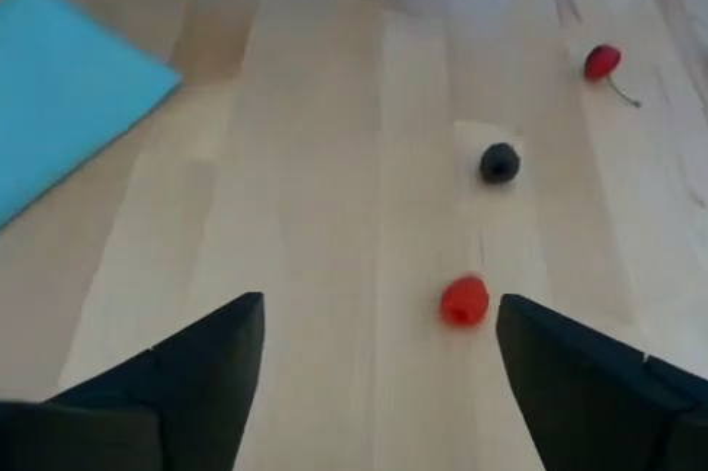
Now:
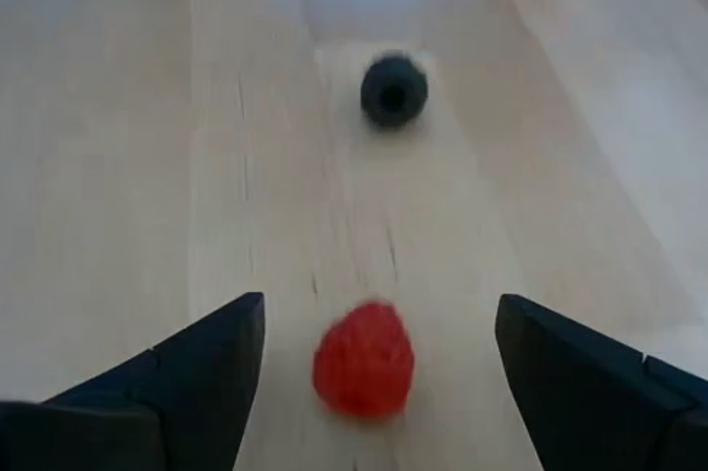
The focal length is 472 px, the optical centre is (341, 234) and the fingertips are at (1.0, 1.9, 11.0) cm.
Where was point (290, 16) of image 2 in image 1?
[440, 95]
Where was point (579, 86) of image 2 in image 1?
[609, 176]
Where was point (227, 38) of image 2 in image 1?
[401, 105]
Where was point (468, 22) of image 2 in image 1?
[552, 120]
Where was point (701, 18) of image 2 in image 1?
[706, 143]
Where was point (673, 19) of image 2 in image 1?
[687, 140]
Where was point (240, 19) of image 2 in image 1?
[410, 92]
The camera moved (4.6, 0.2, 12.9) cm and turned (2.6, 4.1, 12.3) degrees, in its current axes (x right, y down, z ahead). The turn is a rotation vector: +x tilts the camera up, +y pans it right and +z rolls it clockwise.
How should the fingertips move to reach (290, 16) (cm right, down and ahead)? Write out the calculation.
Same point in image 1: (440, 95)
Lens distortion: small
With the camera's turn undone = (440, 95) rotated by (-2.6, -4.1, -12.3) degrees = (376, 105)
Shift in y = 105 - 16 = 89 px
Pixels from centre = 105 - 234 = -129 px
Depth = (focal length · move down - pixels from centre · move ahead) / shift = (472 · 0.2 - (-129) · 12.9) / 89 = (94.4 - (-1664.1)) / 89 = 1758.5 / 89 = 19.8 cm
Right of the camera = (x - centre x) · depth / focal length = (290 - 341) · 19.8 / 472 = -2.1 cm
Down from the camera = (y - centre y) · depth / focal length = (16 - 234) · 19.8 / 472 = -9.1 cm
From the fingertips = (right, down, depth) - fingertips = (-2.1, -9.1, 19.8) - (1.0, 1.9, 11.0) = (-3.1, -11.0, 8.8) cm
If I closed now, would that point be between the fingertips? no
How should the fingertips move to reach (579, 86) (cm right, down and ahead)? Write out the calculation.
Same point in image 1: (609, 176)
Lens distortion: small
With the camera's turn undone = (609, 176) rotated by (-2.6, -4.1, -12.3) degrees = (549, 149)
Shift in y = 149 - 86 = 63 px
Pixels from centre = 149 - 234 = -85 px
Depth = (focal length · move down - pixels from centre · move ahead) / shift = (472 · 0.2 - (-85) · 12.9) / 63 = (94.4 - (-1096.5)) / 63 = 1190.9 / 63 = 18.9 cm
Right of the camera = (x - centre x) · depth / focal length = (579 - 341) · 18.9 / 472 = 9.5 cm
Down from the camera = (y - centre y) · depth / focal length = (86 - 234) · 18.9 / 472 = -5.9 cm
From the fingertips = (right, down, depth) - fingertips = (9.5, -5.9, 18.9) - (1.0, 1.9, 11.0) = (8.5, -7.8, 7.9) cm
If I closed now, would that point be between the fingertips? no
